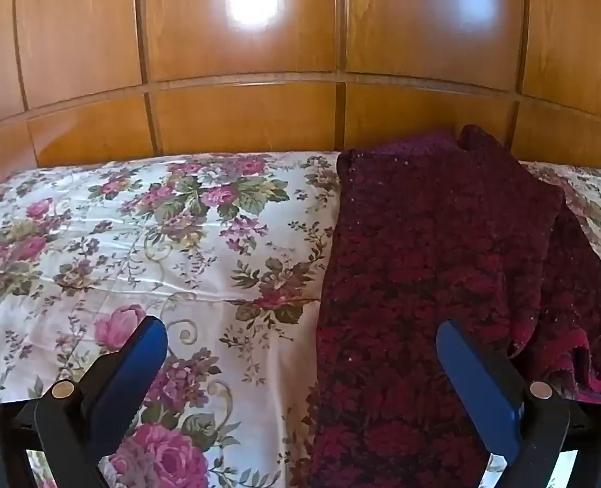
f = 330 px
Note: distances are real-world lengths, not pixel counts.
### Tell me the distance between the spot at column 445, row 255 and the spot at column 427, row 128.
472 mm

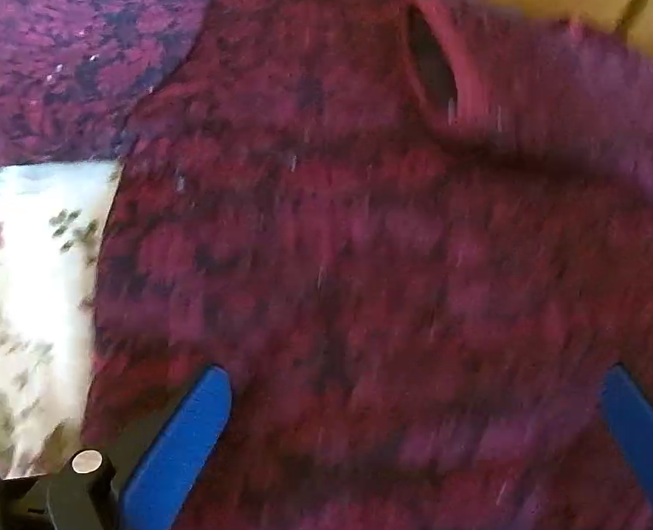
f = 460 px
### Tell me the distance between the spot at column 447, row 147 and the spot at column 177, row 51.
128 mm

